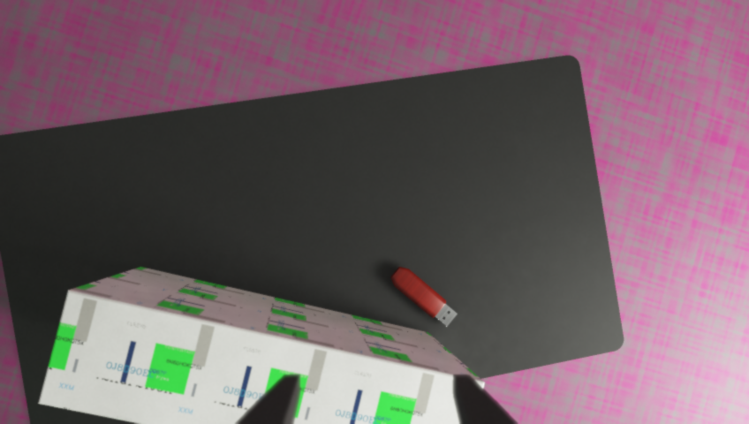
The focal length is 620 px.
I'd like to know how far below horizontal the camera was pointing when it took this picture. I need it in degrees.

about 83 deg

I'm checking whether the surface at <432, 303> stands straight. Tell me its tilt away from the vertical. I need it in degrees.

about 90 deg

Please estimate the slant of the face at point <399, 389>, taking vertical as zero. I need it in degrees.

about 90 deg

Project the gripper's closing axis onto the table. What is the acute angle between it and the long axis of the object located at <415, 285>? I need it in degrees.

about 40 deg

